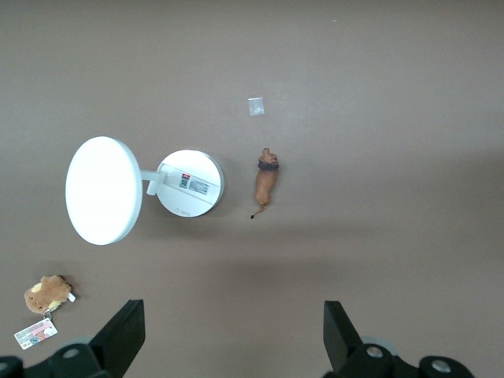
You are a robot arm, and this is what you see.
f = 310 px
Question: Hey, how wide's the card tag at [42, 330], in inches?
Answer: 1.5 in.

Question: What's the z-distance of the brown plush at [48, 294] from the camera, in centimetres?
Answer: 57.1 cm.

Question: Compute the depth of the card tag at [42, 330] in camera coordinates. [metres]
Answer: 0.610 m.

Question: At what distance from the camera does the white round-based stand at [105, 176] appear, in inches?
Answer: 12.7 in.

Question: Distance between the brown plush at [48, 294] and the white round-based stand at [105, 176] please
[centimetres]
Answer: 40.1 cm.

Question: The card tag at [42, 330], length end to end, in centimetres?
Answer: 8.0 cm.

